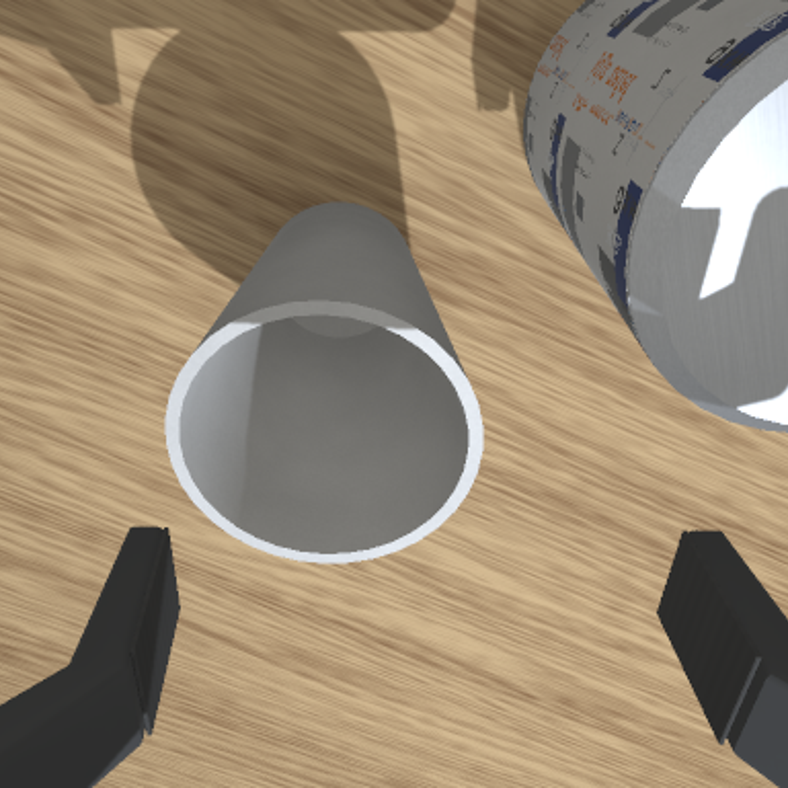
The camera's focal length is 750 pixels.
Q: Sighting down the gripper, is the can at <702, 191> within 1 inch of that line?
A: Nope.
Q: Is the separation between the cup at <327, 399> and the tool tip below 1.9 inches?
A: Nope.
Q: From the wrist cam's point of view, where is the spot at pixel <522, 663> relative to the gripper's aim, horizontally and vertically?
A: 2.8 inches to the right, 7.2 inches down.
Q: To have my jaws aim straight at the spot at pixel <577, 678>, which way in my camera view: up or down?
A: Down.
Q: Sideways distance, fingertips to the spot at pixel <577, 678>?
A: 3.8 inches to the right.
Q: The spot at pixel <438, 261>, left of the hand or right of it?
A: Right.
